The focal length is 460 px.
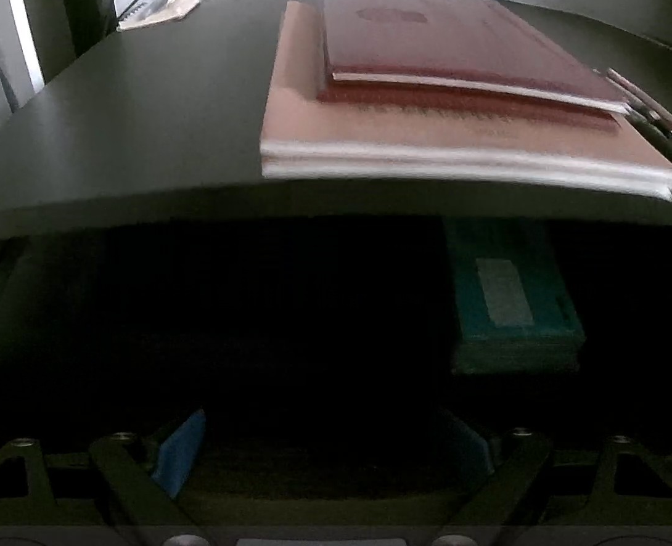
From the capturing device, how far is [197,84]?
264mm

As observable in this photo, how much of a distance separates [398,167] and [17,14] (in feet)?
1.434

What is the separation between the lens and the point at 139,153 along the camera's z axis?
0.203 meters

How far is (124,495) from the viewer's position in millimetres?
69

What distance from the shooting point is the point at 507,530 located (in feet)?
0.194

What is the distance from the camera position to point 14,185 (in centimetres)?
19.4

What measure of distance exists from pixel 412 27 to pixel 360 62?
0.076 m

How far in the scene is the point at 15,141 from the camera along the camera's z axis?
23.4 centimetres

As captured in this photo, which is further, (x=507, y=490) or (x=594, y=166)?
(x=594, y=166)

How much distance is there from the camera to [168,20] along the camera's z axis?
41.8 cm

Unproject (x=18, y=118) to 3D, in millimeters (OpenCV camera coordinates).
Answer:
(-230, -118, 264)

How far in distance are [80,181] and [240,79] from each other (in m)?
0.124

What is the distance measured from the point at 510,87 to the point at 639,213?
3.31 inches

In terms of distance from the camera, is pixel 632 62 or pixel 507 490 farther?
pixel 632 62

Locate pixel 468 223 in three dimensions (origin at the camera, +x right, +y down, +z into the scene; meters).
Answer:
(0.096, -0.037, 0.323)

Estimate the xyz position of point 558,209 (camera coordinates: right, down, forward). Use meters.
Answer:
(0.094, -0.028, 0.177)

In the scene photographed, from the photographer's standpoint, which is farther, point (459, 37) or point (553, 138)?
point (459, 37)

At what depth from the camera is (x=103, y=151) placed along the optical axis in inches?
8.22

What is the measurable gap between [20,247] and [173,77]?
15.2cm

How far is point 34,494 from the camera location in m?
0.063

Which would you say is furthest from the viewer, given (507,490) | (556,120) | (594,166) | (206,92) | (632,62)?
(632,62)

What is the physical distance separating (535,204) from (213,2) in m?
0.487

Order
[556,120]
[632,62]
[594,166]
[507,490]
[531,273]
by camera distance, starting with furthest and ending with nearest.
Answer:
[632,62] → [531,273] → [556,120] → [594,166] → [507,490]
